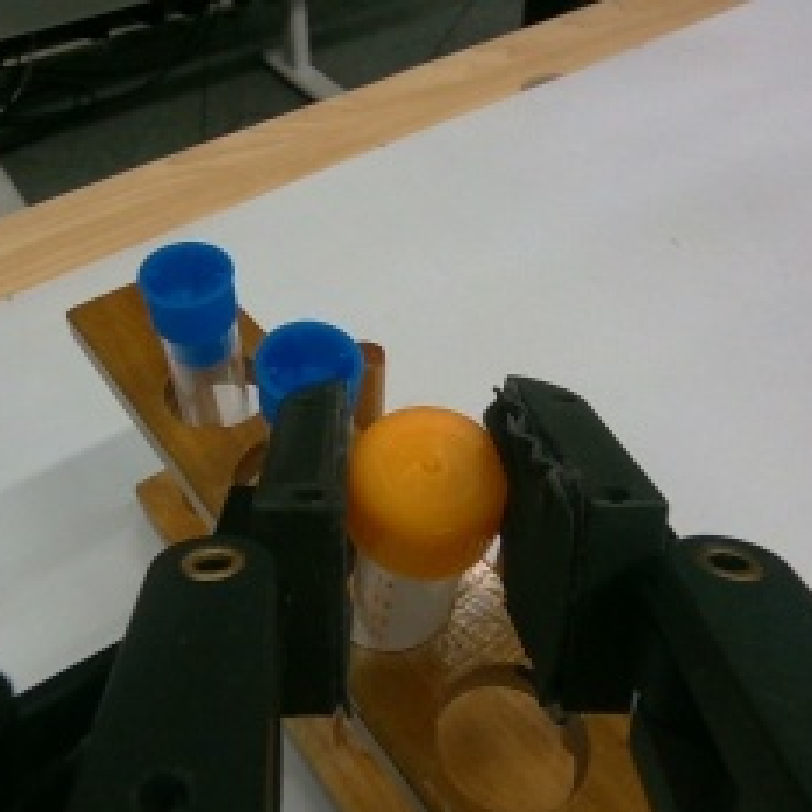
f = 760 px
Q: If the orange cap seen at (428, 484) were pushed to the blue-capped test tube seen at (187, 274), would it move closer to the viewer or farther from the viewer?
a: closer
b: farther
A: b
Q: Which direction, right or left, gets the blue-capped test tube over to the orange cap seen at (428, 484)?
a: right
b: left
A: a
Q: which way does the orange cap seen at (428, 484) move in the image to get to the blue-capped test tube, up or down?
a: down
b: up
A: b
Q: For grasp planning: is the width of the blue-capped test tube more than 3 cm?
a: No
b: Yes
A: a
